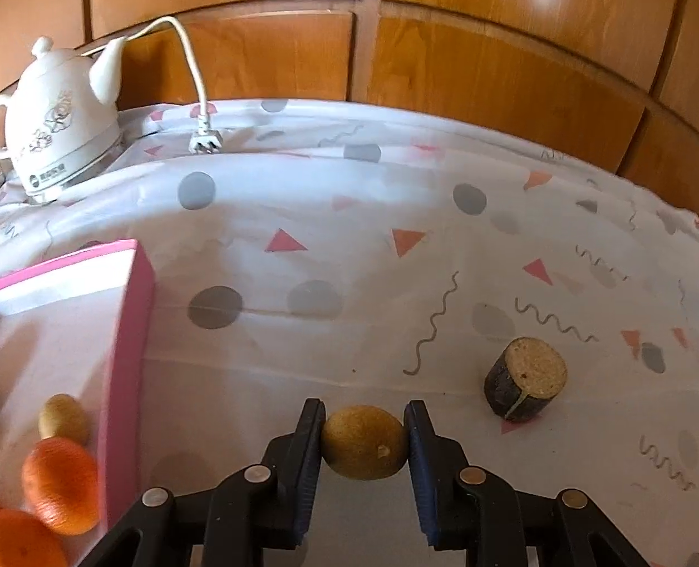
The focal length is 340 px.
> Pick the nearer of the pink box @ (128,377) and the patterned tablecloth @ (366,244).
pink box
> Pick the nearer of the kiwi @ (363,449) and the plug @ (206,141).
kiwi
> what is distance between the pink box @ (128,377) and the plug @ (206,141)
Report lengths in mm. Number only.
235
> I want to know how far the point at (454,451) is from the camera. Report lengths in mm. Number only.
83
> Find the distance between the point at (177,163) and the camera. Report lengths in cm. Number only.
23.1
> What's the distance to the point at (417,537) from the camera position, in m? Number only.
0.101
